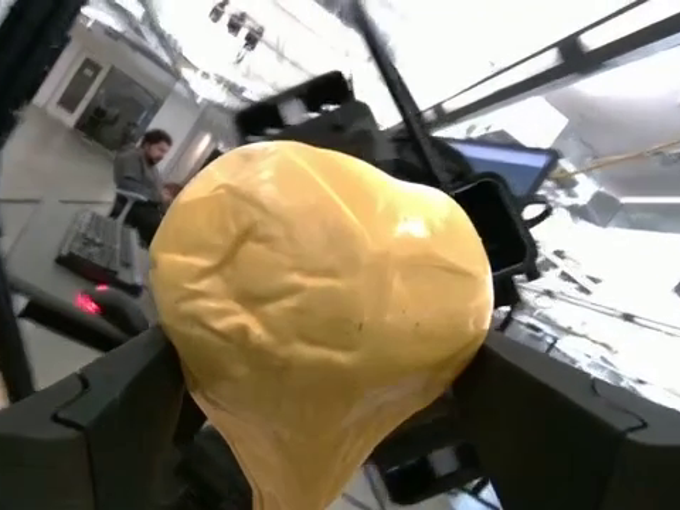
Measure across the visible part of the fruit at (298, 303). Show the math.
Actual size ≈ 6.4 cm
Edges: (197, 403), (420, 185)
Size in the image = sqrt((420 - 197)^2 + (403 - 185)^2) = 312 px
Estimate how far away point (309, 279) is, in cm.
8.2
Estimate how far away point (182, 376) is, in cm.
9.7
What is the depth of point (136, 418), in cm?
7.6
